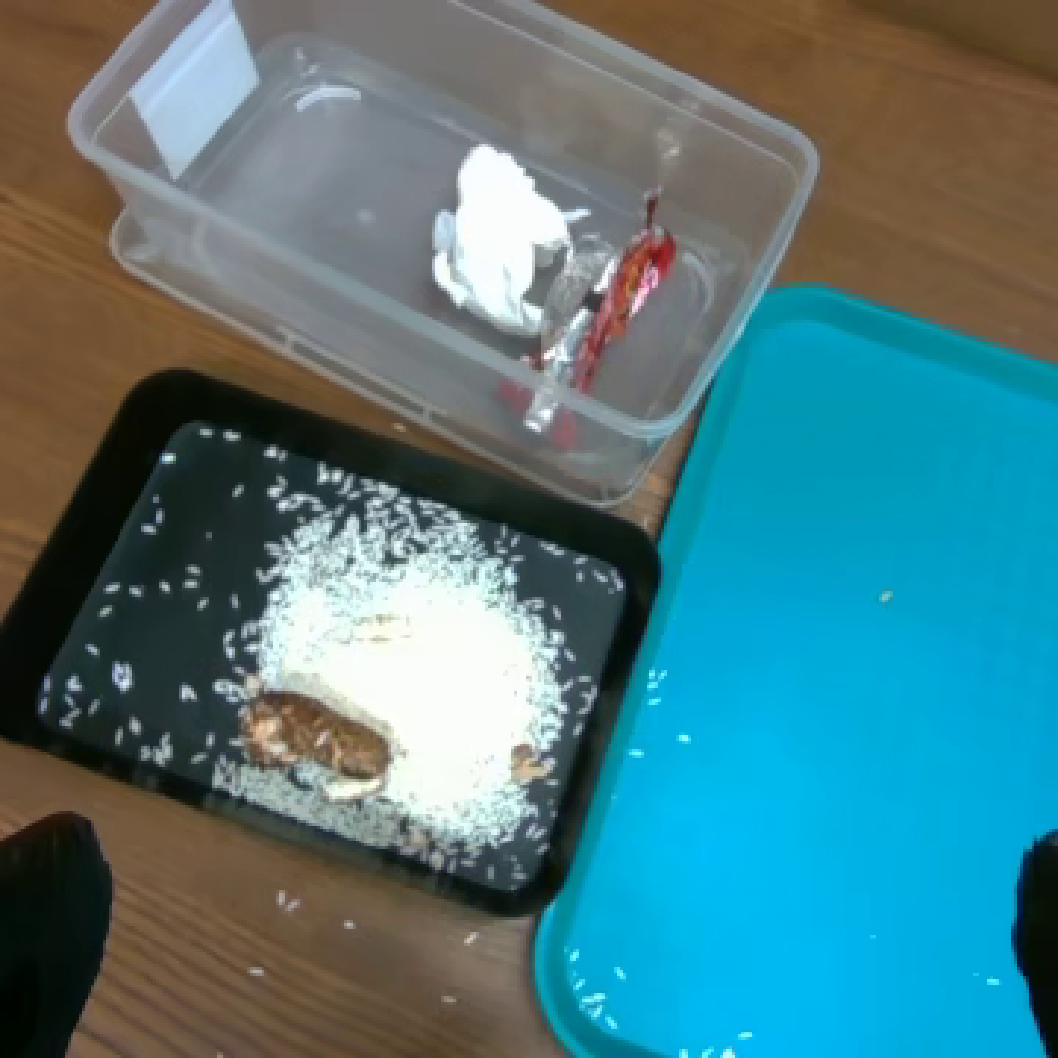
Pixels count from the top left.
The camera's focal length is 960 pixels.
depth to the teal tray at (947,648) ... 0.48 metres
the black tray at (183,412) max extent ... 0.28 metres
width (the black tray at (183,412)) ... 0.19 metres
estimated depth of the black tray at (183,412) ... 0.48 metres
